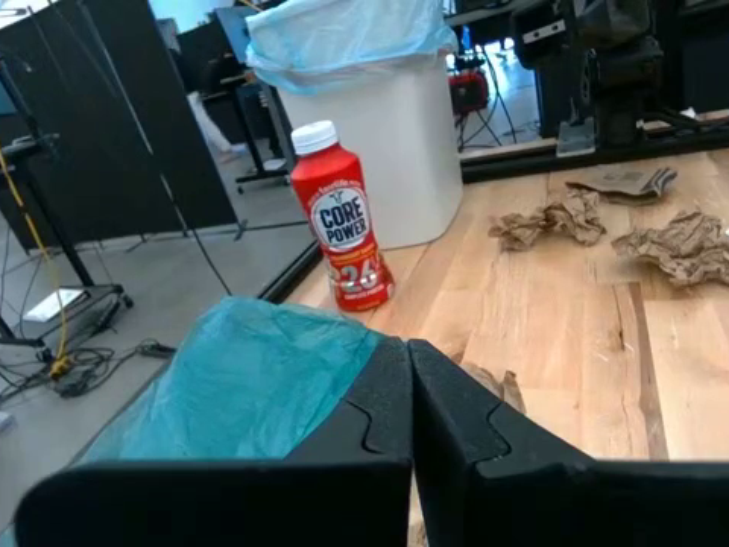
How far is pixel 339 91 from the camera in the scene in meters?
0.516

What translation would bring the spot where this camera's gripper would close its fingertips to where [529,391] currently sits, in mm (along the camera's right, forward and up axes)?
(102, 227, -61)

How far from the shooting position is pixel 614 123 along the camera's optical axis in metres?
0.660

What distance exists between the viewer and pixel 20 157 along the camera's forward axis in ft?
7.956

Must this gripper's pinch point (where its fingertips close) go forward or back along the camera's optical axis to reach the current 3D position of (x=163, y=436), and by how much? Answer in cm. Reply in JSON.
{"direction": "forward", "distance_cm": 23.2}

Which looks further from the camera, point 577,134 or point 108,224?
point 108,224

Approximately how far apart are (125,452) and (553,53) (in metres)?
0.557

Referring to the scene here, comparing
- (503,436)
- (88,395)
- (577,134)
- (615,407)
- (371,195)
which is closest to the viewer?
(503,436)

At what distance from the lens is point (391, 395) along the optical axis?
7.5 cm

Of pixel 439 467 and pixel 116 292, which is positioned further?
pixel 116 292

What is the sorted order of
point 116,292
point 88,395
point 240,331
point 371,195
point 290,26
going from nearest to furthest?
point 240,331, point 290,26, point 371,195, point 88,395, point 116,292

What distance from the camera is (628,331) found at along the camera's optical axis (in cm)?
35.8

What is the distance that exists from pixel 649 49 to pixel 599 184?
170 mm

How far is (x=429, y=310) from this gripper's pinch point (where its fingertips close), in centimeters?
36.1

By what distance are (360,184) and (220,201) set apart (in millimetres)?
3250

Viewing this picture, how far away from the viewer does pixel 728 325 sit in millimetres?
336

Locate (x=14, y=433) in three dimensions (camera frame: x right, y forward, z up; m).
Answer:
(-1.449, 2.021, -0.663)

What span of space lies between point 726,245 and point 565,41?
273 millimetres

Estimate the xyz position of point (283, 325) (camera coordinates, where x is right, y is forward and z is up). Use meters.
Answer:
(-0.069, 0.417, -0.044)

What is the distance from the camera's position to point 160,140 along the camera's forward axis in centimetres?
334.0

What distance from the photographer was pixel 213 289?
2826mm

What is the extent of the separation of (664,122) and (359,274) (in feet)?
1.739

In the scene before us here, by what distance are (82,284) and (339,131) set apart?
3.009 metres

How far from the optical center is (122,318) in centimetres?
280.5

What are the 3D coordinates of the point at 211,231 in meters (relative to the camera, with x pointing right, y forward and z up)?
(-1.159, 3.751, 0.316)

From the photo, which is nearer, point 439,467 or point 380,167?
point 439,467

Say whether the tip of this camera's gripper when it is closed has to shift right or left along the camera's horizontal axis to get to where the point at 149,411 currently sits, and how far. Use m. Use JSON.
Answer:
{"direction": "left", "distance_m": 0.170}
